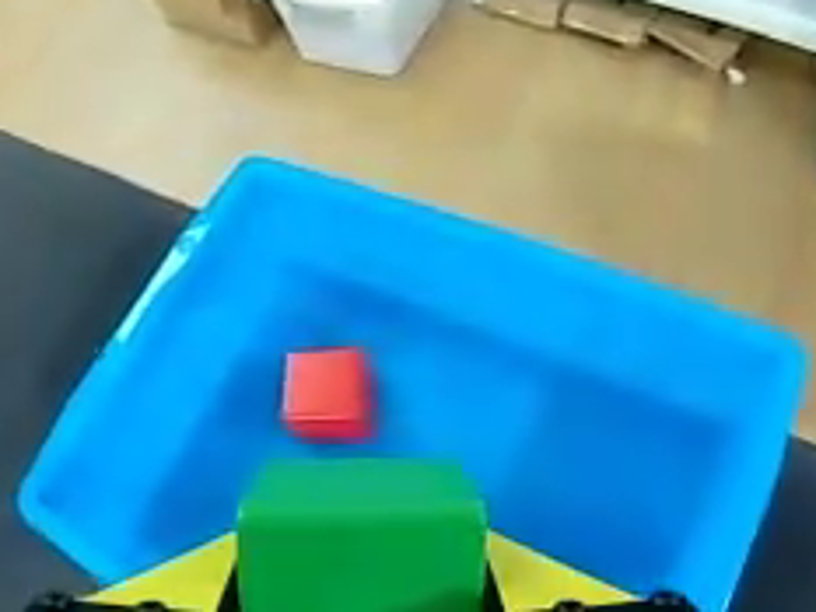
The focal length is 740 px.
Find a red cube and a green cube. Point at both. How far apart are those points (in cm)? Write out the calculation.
Red cube: at (327, 389), depth ≈ 27.7 cm
Green cube: at (362, 578), depth ≈ 9.4 cm
Offset in the image plane ≈ 2.0 cm
Depth offset = 27.7 - 9.4 = 18.3 cm
Total distance = √(offset in the image plane² + depth offset²) = √(2.0² + 18.3²) = 18.4 cm
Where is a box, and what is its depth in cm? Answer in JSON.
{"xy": [702, 473], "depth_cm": 26.0}
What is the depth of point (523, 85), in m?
1.347
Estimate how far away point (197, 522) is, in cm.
28.9
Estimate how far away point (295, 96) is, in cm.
142.4
